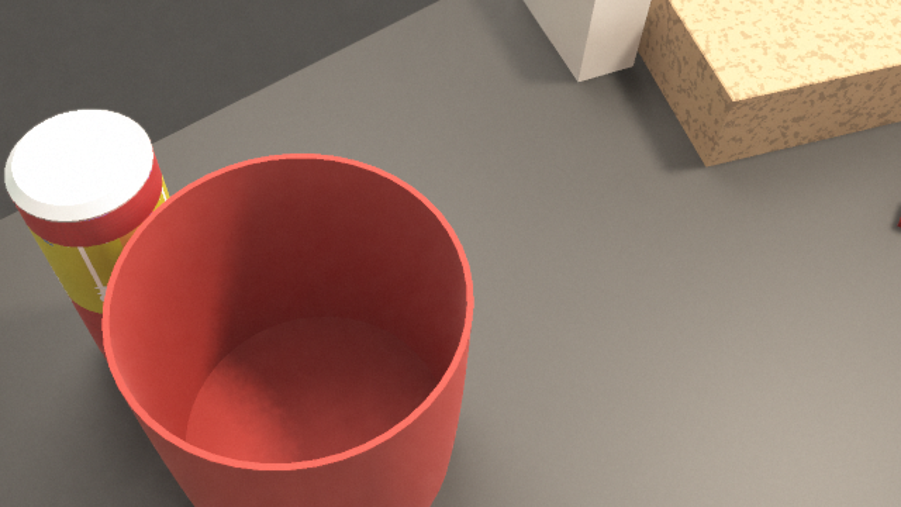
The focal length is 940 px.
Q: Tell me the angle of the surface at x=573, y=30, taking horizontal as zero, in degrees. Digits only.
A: 90
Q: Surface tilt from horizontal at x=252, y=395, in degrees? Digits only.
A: 0
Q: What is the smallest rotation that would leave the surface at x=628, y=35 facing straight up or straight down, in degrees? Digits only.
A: 90
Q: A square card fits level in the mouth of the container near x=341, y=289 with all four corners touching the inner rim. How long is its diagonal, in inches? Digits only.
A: 4.9
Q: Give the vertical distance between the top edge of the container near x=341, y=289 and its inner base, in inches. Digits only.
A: 4.6
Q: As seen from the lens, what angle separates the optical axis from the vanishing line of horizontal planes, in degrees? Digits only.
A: 56
